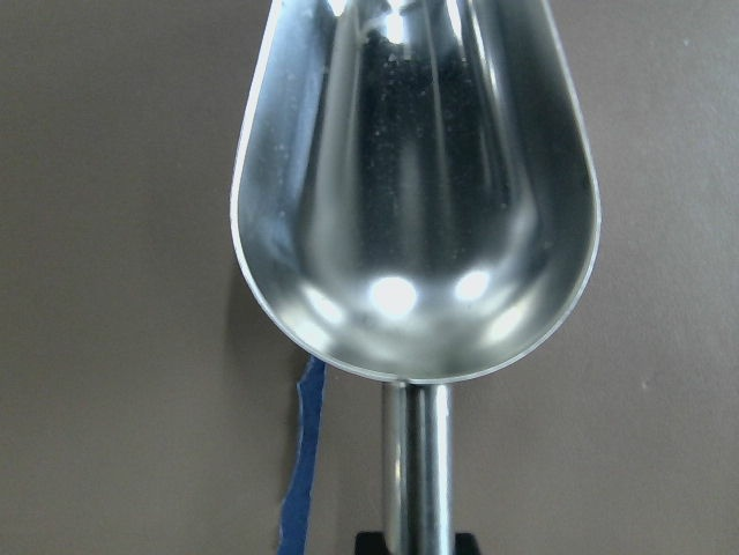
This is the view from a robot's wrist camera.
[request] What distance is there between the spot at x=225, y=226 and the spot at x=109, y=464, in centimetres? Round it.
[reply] 9 centimetres
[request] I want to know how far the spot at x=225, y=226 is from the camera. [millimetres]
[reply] 193 millimetres
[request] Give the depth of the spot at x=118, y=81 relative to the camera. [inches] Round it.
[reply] 8 inches
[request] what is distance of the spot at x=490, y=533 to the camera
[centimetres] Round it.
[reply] 19 centimetres
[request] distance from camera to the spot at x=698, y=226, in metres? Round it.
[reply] 0.20 metres
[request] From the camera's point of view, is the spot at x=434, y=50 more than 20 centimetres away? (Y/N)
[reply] N
